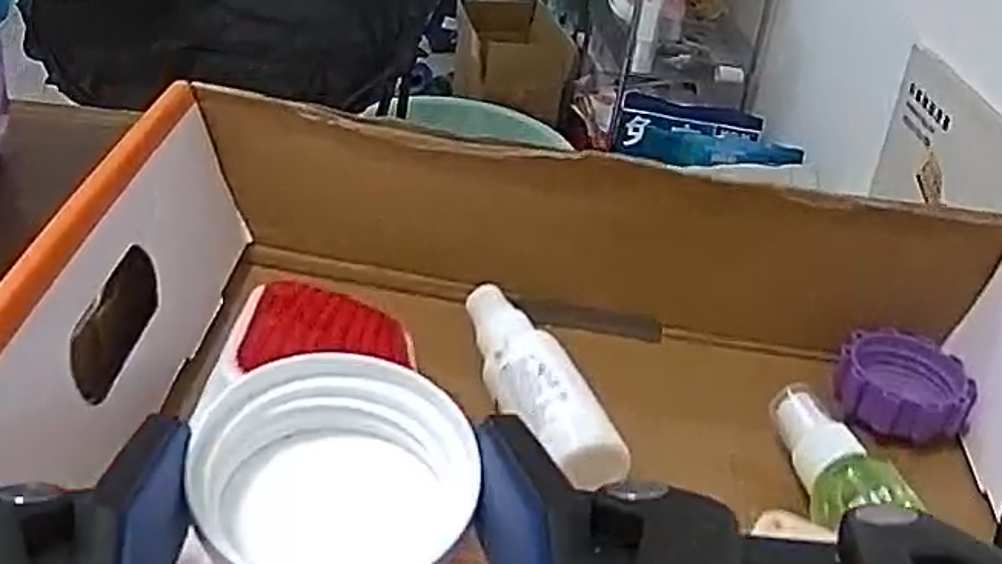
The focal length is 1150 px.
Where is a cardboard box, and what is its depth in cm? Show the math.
Pixel: (509, 48)
Opposite edges: (457, 39), (571, 71)
Apparent size = √((571 − 457)² + (71 − 39)²) = 118 px
Physical size ≈ 23.9 cm
Depth = focal length × physical size ÷ apparent size = 1150 × 23.9 ÷ 118 = 232.9 cm
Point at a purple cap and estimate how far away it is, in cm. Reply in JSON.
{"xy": [901, 388], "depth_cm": 36.8}
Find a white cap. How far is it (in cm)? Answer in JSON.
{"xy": [816, 443], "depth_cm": 33.4}
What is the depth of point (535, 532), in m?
0.108
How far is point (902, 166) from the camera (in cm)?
140.7
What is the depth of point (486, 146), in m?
0.412
